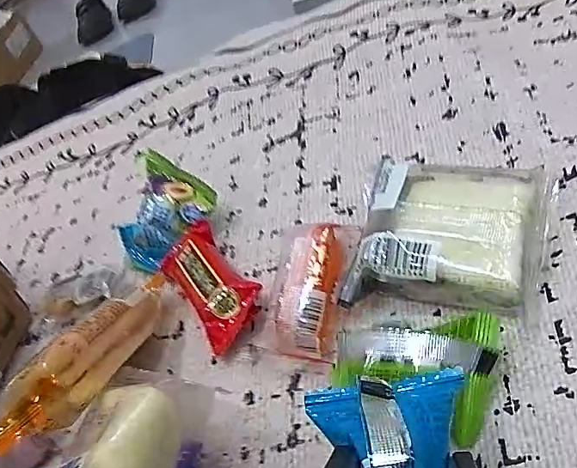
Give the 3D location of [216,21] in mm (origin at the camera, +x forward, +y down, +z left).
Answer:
(1603, -550, 200)

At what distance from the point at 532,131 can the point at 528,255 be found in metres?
0.075

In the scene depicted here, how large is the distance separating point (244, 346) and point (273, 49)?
0.731ft

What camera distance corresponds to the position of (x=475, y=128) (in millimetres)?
289

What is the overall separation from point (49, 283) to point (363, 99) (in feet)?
0.688

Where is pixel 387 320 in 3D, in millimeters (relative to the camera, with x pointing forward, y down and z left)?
(244, 33, -38)

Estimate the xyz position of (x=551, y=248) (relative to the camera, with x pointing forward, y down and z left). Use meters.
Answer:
(0.230, 0.004, -0.099)

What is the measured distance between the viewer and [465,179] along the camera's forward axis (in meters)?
0.240

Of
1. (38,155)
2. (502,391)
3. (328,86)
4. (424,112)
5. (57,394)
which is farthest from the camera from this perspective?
(38,155)

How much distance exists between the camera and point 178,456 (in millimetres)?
207

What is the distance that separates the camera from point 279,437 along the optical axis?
8.99 inches

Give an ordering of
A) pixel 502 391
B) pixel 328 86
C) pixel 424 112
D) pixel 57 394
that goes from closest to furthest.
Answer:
pixel 502 391 < pixel 57 394 < pixel 424 112 < pixel 328 86

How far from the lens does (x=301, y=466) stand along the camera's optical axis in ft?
0.710

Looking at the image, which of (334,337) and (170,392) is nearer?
(170,392)

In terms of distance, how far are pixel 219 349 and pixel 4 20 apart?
1979 mm

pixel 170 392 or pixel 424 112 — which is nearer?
pixel 170 392

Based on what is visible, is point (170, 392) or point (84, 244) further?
point (84, 244)

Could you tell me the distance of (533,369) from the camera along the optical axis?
20.4 cm

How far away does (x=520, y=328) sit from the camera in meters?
0.216

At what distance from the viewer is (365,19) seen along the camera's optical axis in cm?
39.3

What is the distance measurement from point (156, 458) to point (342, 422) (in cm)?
8.8

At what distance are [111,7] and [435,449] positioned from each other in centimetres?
217.1

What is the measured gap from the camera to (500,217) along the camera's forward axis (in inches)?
8.88
